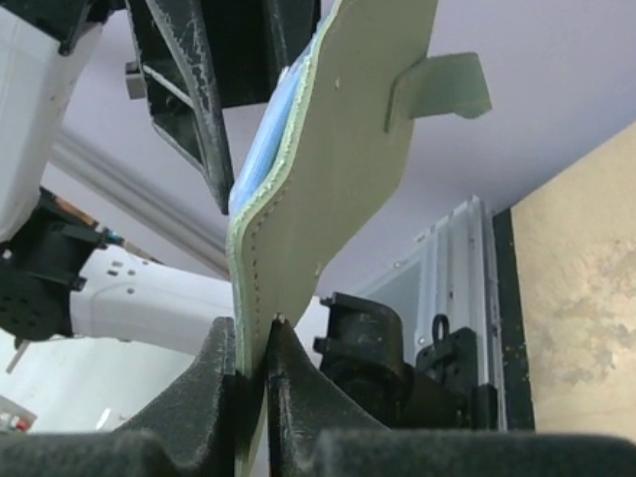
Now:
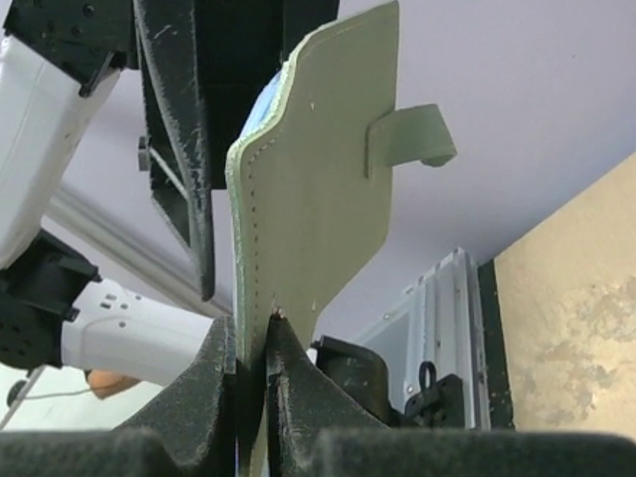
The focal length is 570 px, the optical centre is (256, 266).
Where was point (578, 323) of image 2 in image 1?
[600, 279]
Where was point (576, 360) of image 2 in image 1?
[596, 318]
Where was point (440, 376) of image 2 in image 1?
[453, 329]
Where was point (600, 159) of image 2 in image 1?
[629, 104]
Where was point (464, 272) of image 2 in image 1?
[479, 221]
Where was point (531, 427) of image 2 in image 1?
[546, 384]
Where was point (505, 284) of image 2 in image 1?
[522, 234]
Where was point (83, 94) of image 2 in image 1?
moved
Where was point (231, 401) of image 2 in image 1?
on the gripper
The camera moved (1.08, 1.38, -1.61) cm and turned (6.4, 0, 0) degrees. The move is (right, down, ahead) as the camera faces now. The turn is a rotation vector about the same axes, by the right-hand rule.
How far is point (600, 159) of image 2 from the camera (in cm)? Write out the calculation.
In image 1: (629, 104)
Lens distortion: too large to triangulate
Depth ≈ 56.8 cm
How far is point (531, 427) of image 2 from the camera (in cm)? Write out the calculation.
In image 1: (546, 384)
Lens distortion: small
With the camera's turn undone = (546, 384) rotated by (-6.4, 0, 0) degrees = (555, 452)
Parallax in y = 452 - 427 = 25 px
Pixels from centre = 452 - 266 = 186 px
Depth = (focal length * move down - pixels from centre * move ahead) / parallax = (570 * 1.38 - 186 * (-1.61)) / 25 = (786.6 - (-299.46)) / 25 = 1086.06 / 25 = 43.4 cm
